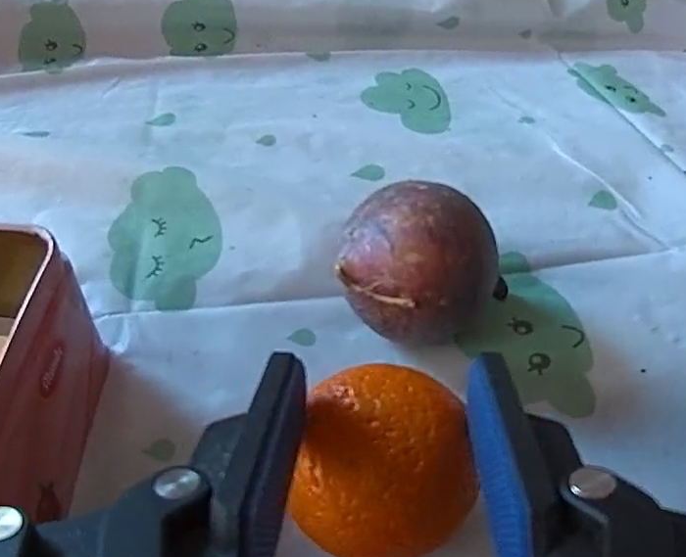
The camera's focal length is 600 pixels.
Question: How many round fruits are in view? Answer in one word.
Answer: Two

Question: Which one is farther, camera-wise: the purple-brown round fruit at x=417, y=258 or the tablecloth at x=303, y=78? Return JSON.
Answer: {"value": "tablecloth"}

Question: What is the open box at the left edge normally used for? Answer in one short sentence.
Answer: It is used for storing things.

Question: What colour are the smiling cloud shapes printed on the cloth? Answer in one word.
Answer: Green

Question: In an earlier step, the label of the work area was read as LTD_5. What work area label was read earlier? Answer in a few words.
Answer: LTD_5

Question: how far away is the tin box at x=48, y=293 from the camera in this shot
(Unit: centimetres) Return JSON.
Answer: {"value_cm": 13.7}

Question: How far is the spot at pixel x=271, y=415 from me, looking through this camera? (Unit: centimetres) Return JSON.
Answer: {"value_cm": 9.9}

